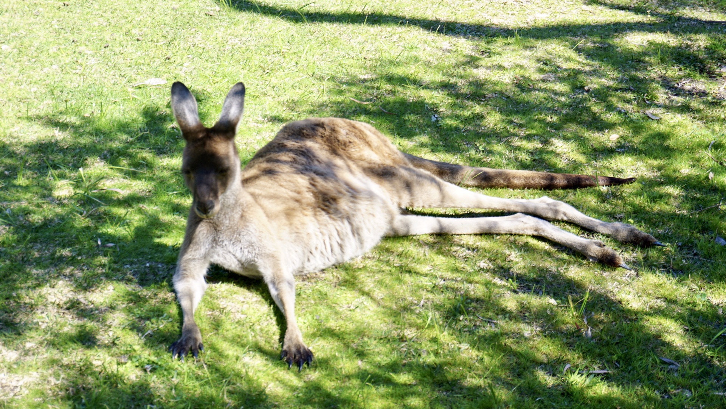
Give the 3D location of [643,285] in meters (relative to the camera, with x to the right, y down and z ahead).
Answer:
(1.85, 0.54, 3.99)

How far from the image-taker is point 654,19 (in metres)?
7.41

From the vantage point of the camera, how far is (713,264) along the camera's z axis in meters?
4.15

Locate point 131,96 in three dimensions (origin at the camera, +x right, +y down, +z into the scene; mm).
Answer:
(-2320, -1079, 6051)

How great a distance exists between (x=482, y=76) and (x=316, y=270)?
11.6 ft

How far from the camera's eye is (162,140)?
18.4 feet

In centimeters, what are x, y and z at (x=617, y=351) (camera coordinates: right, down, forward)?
(146, 84, 345)

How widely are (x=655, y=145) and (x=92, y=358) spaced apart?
4.89m

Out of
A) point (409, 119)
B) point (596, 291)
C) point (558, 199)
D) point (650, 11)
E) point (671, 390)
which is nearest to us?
point (671, 390)

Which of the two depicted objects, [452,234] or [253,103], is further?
[253,103]

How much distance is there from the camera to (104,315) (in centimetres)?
363

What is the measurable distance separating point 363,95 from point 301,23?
166 centimetres

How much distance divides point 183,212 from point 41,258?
1.06 meters

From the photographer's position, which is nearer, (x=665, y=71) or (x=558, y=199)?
(x=558, y=199)

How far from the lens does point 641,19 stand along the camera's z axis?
743 cm

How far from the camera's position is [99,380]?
10.3 ft

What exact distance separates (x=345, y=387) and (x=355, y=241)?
132cm

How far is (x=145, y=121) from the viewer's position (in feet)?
19.1

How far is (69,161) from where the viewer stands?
5250 mm

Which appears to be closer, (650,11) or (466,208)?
(466,208)

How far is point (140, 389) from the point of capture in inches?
122

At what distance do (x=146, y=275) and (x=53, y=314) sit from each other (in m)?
0.61

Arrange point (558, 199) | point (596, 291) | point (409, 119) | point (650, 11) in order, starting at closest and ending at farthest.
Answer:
point (596, 291)
point (558, 199)
point (409, 119)
point (650, 11)
